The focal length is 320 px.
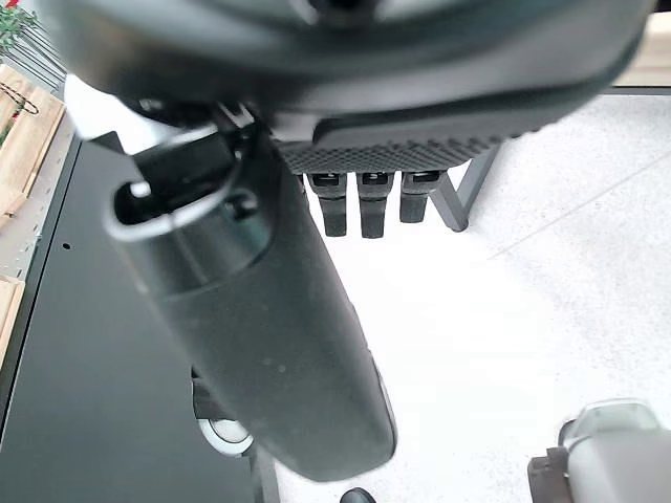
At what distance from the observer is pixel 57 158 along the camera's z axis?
601mm

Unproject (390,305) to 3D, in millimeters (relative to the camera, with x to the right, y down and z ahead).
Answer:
(104, 82, 568)

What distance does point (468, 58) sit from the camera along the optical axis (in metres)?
0.04

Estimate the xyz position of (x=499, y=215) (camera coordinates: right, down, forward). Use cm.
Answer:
(28.0, -7.4, 53.1)

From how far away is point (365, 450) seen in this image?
68 millimetres

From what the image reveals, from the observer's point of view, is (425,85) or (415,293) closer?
(425,85)

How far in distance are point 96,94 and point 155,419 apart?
511 mm

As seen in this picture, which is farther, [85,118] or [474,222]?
[474,222]

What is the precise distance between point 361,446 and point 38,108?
3.284 feet

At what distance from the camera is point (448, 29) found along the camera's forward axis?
39 millimetres

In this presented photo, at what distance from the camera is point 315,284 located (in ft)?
0.17

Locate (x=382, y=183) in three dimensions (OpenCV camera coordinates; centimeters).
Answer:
(2.2, -3.3, 13.7)

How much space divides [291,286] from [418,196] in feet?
0.38

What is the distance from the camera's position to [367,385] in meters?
0.06

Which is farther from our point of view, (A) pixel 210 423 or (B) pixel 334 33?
(A) pixel 210 423

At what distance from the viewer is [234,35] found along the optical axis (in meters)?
0.04

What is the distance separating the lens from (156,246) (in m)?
0.04

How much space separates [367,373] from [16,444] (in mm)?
443

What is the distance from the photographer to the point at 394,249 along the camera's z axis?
0.61 meters

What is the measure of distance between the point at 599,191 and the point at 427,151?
1.829ft

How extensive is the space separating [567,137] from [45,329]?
0.82 metres
